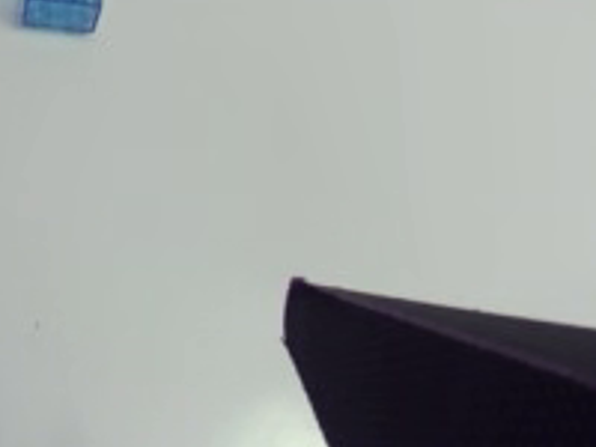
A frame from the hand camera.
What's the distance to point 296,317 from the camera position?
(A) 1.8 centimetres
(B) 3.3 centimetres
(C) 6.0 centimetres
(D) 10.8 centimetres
(D)
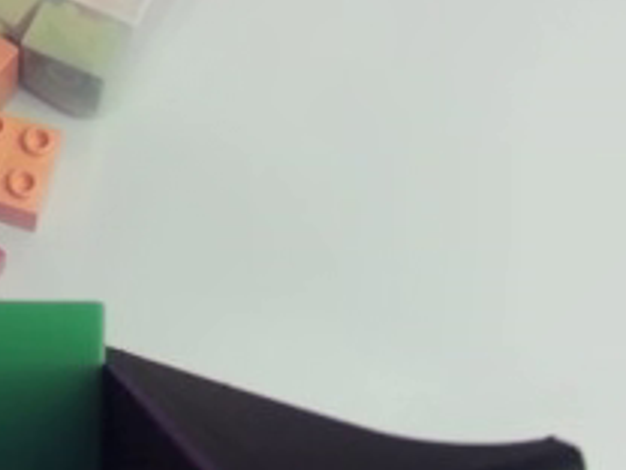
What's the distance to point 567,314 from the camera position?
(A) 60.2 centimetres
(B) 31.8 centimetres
(B)
